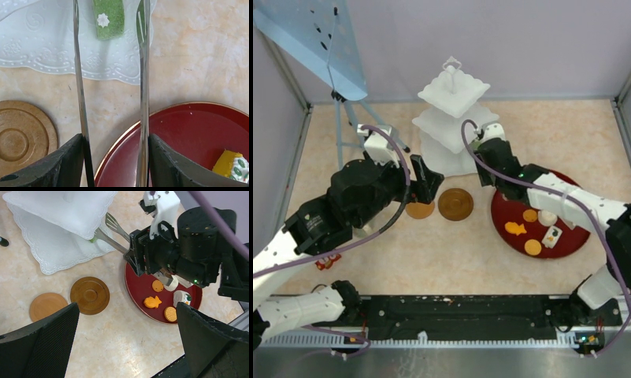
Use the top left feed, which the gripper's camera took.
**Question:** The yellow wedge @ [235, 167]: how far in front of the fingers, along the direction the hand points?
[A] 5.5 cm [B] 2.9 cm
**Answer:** [B]

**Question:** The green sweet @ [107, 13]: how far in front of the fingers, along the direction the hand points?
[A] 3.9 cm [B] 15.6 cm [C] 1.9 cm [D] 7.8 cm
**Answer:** [B]

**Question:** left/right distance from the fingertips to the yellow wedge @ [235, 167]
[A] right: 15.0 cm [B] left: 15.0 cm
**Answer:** [A]

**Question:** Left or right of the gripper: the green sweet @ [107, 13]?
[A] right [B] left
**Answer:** [B]

